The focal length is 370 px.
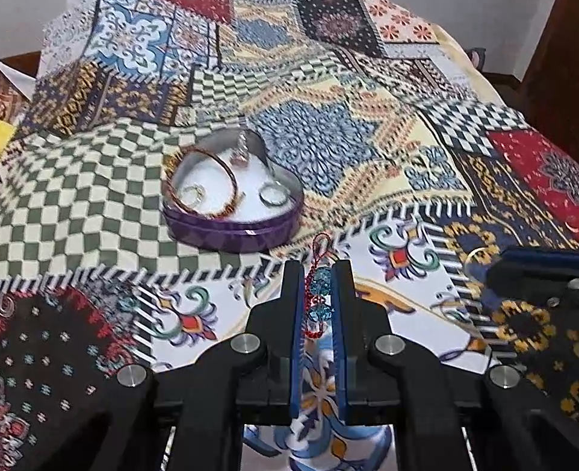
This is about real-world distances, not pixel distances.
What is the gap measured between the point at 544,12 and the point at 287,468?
2405 mm

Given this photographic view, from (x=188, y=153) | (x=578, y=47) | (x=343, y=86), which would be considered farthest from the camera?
(x=578, y=47)

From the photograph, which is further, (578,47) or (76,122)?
(578,47)

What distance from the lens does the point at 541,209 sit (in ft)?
0.920

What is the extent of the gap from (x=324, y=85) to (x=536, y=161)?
26.2cm

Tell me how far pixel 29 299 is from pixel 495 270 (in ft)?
0.967

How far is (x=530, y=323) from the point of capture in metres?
0.184

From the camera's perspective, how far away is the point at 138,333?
205 mm

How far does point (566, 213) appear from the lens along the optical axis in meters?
0.276

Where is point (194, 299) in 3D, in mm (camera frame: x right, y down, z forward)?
(-62, 43, 236)

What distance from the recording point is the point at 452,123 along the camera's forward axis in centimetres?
34.2

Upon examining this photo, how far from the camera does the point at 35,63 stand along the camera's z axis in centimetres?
64.2

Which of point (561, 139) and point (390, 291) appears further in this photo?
point (561, 139)

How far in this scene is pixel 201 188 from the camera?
26.8 centimetres

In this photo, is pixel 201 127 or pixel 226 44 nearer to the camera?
pixel 201 127

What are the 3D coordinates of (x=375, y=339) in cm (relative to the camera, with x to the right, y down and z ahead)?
(2.0, 2.5, 8.5)

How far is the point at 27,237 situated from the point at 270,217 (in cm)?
19.5

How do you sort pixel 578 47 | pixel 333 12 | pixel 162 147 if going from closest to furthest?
pixel 162 147 → pixel 333 12 → pixel 578 47

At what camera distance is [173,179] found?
255 mm

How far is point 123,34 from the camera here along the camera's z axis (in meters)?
0.436

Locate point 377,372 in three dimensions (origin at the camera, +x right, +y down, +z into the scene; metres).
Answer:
(0.019, 0.031, 0.078)

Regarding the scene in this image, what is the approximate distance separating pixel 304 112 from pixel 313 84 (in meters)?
0.073

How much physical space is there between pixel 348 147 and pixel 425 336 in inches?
7.83
